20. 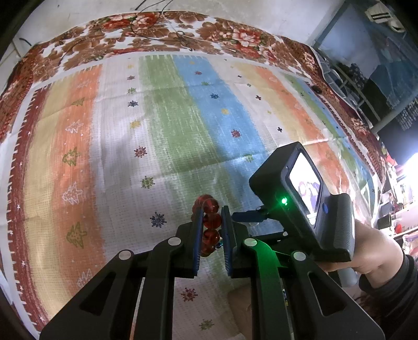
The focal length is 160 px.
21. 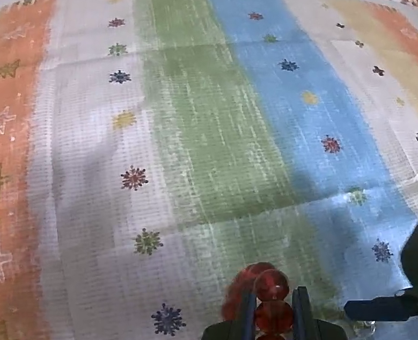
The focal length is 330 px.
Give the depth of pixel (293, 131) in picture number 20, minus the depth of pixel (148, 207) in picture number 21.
14.6 centimetres
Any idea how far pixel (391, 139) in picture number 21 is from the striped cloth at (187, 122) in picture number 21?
22.6 centimetres
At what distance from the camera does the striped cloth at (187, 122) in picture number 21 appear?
30.3 centimetres
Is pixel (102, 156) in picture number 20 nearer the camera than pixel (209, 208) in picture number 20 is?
no
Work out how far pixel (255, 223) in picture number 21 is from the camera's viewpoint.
25.7 centimetres
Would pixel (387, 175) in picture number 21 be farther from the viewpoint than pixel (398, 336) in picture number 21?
yes
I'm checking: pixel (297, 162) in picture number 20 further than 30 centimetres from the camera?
no
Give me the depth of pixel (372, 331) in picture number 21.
21.8 centimetres
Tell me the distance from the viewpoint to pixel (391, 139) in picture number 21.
33.3 centimetres
